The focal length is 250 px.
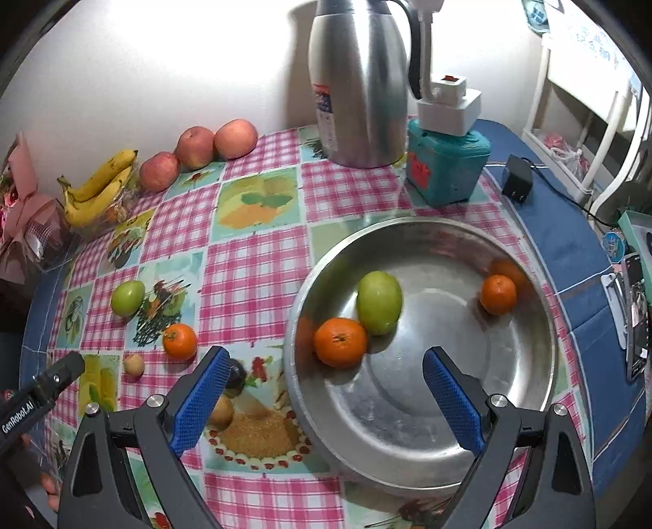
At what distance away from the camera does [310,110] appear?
0.375 m

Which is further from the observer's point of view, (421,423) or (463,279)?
(463,279)

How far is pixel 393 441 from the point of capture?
160 mm

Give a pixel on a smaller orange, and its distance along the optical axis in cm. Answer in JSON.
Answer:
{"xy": [498, 294], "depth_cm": 17.9}

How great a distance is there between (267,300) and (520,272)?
244 millimetres

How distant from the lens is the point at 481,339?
188 mm

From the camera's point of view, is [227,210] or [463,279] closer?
[463,279]

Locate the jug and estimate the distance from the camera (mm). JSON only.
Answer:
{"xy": [358, 81], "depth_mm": 213}

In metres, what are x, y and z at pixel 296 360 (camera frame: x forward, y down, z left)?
(0.174, 0.059, 0.021)

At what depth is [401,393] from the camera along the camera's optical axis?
18.0 centimetres

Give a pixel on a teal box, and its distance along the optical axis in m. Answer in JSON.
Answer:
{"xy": [446, 171], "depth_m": 0.217}

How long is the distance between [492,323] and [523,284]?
49 millimetres

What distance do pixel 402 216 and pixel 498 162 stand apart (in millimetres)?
233

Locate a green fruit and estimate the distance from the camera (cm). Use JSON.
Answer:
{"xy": [378, 301], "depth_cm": 18.3}

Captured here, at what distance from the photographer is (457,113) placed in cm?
16.5

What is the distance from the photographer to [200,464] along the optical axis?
16.1cm

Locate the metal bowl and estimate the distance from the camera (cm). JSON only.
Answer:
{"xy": [407, 427], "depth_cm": 16.5}

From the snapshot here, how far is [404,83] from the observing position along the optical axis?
21.9 cm

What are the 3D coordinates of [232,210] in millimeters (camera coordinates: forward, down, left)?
(300, -90, 120)

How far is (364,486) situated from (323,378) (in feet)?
0.327

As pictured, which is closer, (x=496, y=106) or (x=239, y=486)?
(x=239, y=486)

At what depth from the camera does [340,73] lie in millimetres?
209
